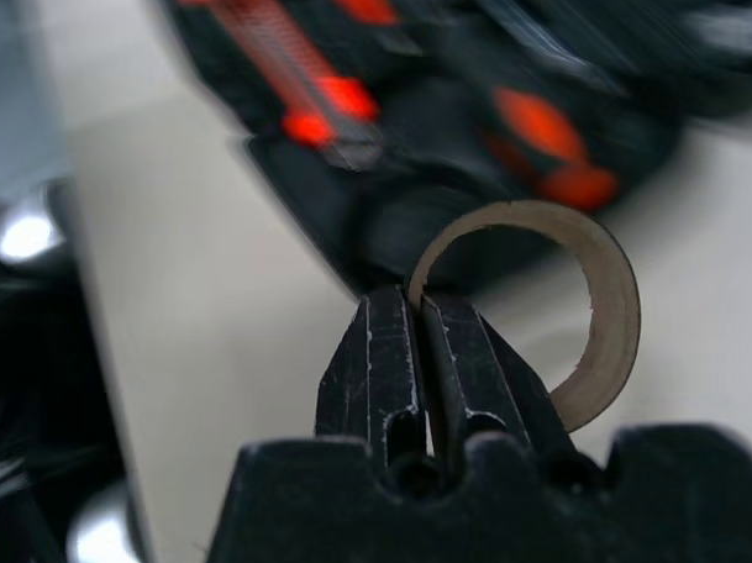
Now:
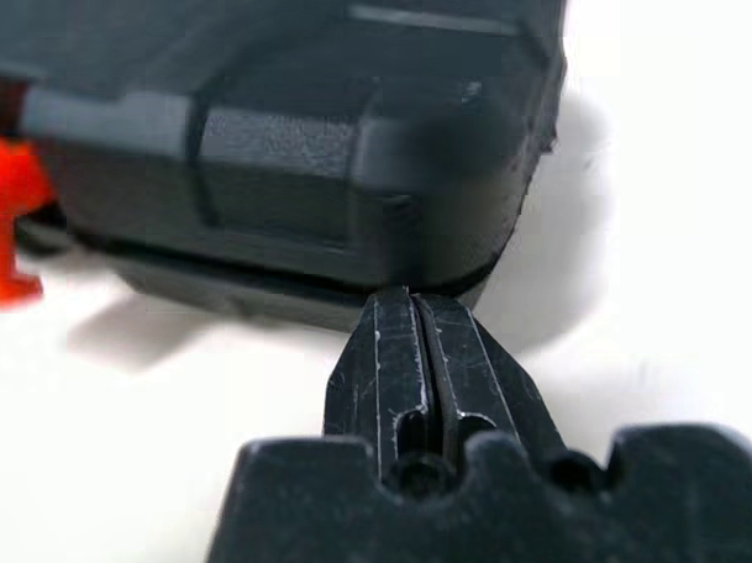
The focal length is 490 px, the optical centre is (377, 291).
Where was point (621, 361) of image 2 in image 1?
out of view
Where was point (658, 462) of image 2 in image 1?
on the gripper
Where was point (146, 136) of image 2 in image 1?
out of view
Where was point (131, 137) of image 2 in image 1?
out of view
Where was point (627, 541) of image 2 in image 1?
on the gripper
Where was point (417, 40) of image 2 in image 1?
out of view
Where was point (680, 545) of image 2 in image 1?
on the gripper
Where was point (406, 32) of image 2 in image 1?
out of view
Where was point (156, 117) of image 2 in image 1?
out of view
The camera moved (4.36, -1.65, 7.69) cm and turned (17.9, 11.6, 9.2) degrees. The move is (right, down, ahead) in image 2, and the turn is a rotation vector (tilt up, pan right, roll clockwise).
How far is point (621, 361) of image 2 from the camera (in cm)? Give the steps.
In image 1: out of view, so can't triangulate
Depth ≈ 12.2 cm
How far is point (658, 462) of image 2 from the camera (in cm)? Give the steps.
In image 1: it moves with the camera, so can't triangulate
Depth ≈ 5.6 cm
